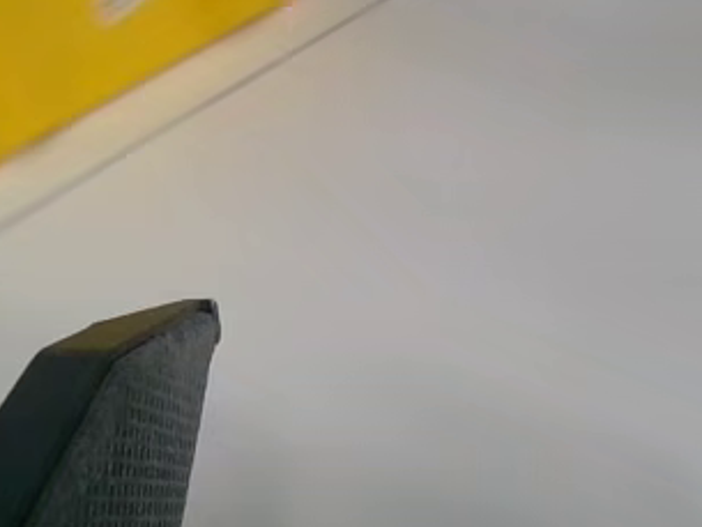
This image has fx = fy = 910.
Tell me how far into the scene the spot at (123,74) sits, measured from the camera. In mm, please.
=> 308 mm
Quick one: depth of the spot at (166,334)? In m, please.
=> 0.09 m
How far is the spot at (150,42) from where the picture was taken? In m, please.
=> 0.31 m
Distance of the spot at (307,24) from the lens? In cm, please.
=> 33 cm
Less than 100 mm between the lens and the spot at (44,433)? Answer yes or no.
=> yes
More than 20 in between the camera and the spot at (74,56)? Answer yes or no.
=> no
